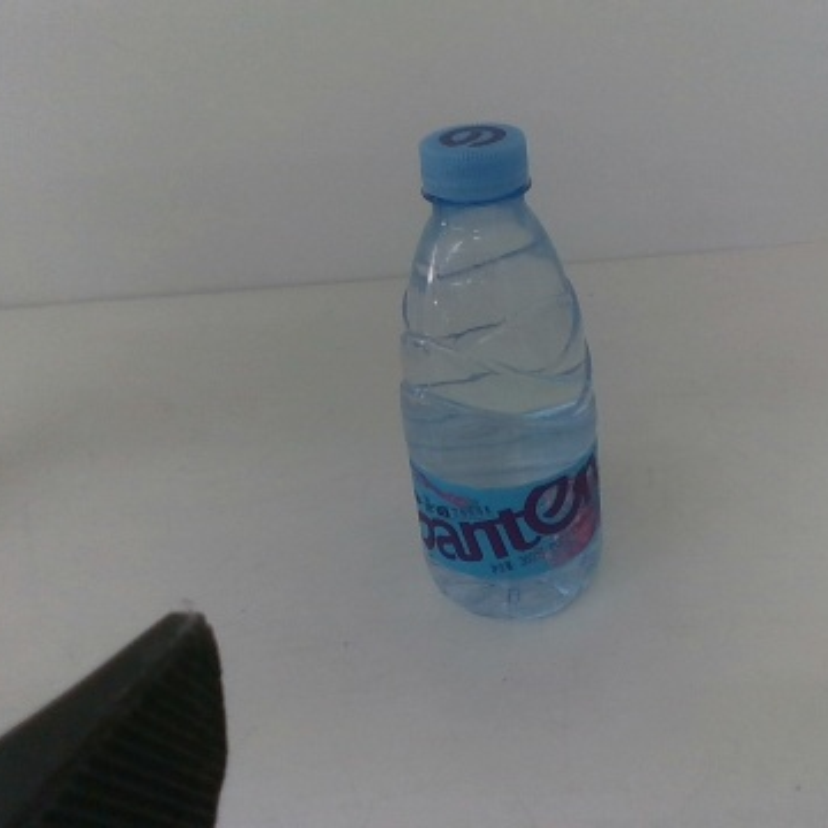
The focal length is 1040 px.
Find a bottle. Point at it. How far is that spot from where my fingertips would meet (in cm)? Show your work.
Where the fingertips would meet: pixel (532, 699), depth ≈ 11.9 cm
Bottle: pixel (495, 355), depth ≈ 31.6 cm
Ahead = object depth − fingertip depth = 31.6 − 11.9 = 19.7 cm
Right of the fingertips ≈ 0.1 cm
Down from the fingertips ≈ -5.2 cm
Straight-line distance = √(ahead² + right² + down²) = √(19.7² + 0.1² + (-5.2)²) = 20.4 cm
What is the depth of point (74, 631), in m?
0.38
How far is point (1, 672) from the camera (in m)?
0.36
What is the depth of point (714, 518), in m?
0.41
